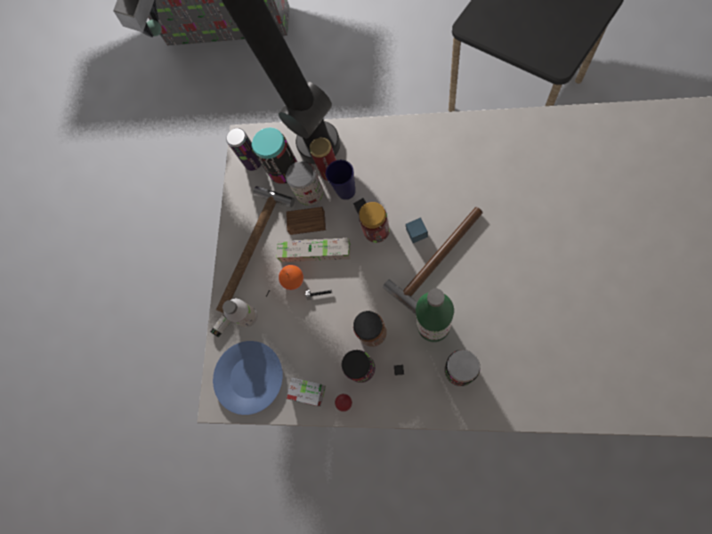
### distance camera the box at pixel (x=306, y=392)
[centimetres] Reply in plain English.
The image puts the box at pixel (x=306, y=392) at a depth of 110.4 cm.

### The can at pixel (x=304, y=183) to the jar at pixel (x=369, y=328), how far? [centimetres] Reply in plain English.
A straight line from the can at pixel (x=304, y=183) to the jar at pixel (x=369, y=328) would be 38.7 cm long.

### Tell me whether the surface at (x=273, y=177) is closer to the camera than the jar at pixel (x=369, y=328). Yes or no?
no

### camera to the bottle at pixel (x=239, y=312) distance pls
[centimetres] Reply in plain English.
From where the picture was taken, the bottle at pixel (x=239, y=312) is about 112.8 cm away.

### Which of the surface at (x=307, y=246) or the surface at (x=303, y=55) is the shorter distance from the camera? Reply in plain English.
In the depth comparison of the surface at (x=307, y=246) and the surface at (x=303, y=55), the closer one is the surface at (x=307, y=246).

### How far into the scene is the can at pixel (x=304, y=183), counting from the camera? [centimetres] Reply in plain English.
The camera sees the can at pixel (x=304, y=183) at a depth of 118.3 cm.

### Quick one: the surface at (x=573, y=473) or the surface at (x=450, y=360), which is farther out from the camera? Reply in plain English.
Looking at the surface at (x=450, y=360) and the surface at (x=573, y=473), the one further back is the surface at (x=573, y=473).

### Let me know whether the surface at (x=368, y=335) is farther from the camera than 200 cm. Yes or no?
no

